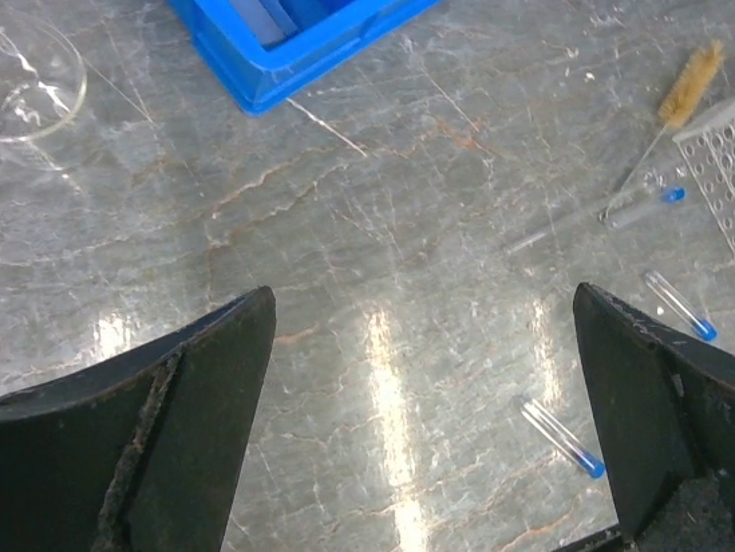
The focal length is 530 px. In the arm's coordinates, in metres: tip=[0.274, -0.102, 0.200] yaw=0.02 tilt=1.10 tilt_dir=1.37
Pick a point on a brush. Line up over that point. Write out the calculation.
Brush: at (679, 106)
Where the gripper would land: (307, 313)
Error right in the picture ≈ 0.306 m
Error up in the picture ≈ 0.175 m
Picture right, in the arm's axes = (cos(yaw), sin(yaw)) = (cos(0.02), sin(0.02)) = (1.000, 0.020)
Picture up, in the arm's axes = (-sin(yaw), cos(yaw)) = (-0.020, 1.000)
Move = error right · picture right + error up · picture up = 0.306 · (1.000, 0.020) + 0.175 · (-0.020, 1.000) = (0.302, 0.181) m
Goal = tip + move = (0.274, -0.102) + (0.302, 0.181) = (0.576, 0.079) m
Distance to move = √(0.302² + 0.181²) = 0.352 m
Lined up already (within 0.02 m)? 0.352 ≥ 0.02, so no
